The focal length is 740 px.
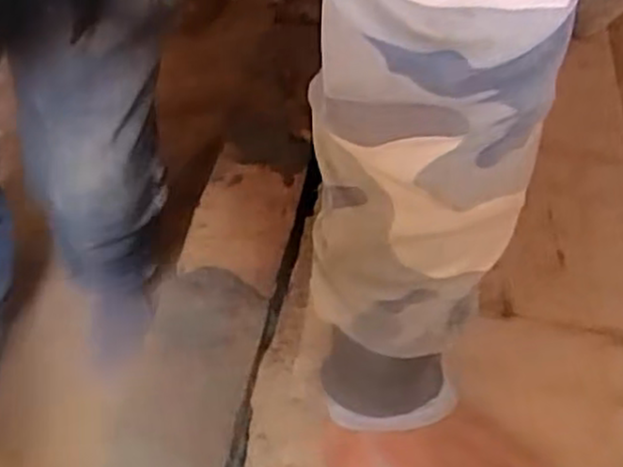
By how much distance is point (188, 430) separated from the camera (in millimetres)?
669

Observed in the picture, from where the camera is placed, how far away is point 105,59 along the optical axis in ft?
1.957

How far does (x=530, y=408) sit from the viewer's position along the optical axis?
556 millimetres

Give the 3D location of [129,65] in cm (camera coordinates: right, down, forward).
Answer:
(-15.2, -14.0, 60.0)

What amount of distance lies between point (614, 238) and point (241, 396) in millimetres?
347

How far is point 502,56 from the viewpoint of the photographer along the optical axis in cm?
30.8

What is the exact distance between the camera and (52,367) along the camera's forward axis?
3.515 ft

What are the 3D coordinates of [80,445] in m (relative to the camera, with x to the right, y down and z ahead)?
(-0.315, 0.288, 0.999)

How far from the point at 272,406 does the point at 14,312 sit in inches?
26.54

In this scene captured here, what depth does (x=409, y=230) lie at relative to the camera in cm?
38.1

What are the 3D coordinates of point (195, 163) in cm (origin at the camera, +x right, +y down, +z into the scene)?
(-24.1, -14.5, 151.9)

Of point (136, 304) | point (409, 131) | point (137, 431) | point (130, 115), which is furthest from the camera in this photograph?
point (136, 304)

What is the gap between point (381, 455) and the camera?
1.460 ft

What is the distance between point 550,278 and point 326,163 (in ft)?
0.946

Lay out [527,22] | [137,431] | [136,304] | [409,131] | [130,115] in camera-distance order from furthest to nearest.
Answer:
[136,304]
[137,431]
[130,115]
[409,131]
[527,22]

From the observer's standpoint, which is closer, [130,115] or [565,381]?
[565,381]

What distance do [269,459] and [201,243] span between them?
306mm

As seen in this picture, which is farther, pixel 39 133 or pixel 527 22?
pixel 39 133

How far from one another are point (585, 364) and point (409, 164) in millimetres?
280

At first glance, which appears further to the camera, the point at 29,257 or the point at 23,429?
the point at 29,257

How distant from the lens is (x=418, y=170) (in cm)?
35.3

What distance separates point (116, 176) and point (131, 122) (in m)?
0.051

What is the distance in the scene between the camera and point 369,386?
434 mm
